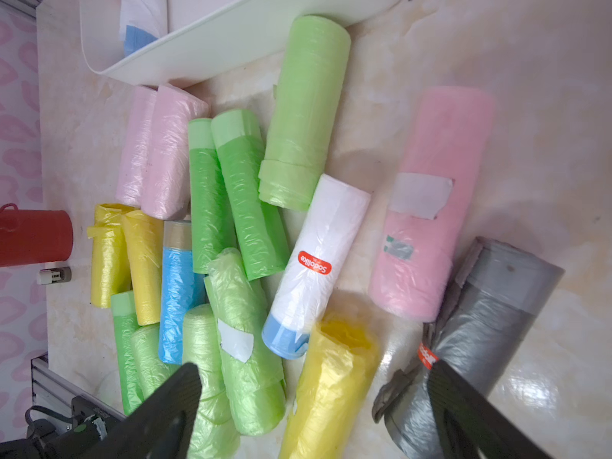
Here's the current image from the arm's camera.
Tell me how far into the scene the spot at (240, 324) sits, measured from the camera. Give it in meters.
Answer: 0.233 m
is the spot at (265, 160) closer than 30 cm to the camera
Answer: yes
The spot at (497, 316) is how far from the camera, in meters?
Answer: 0.147 m
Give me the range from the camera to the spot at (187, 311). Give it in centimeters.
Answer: 28.0 cm
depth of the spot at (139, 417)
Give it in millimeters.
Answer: 69 mm
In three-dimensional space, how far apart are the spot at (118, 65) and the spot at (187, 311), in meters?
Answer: 0.243 m
